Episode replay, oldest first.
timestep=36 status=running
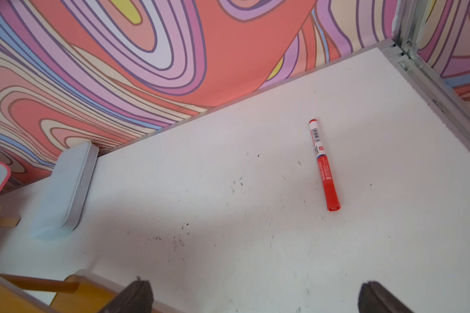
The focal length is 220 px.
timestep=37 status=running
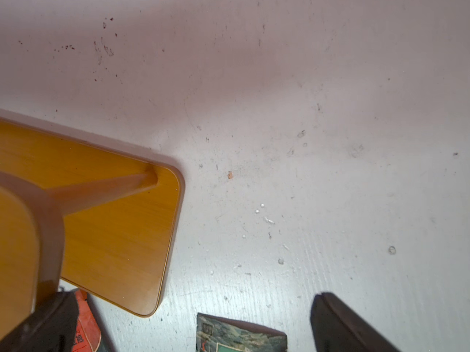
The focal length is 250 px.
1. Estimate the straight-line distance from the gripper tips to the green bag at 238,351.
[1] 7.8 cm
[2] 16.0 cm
2
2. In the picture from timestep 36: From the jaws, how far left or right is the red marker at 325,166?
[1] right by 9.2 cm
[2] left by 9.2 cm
1
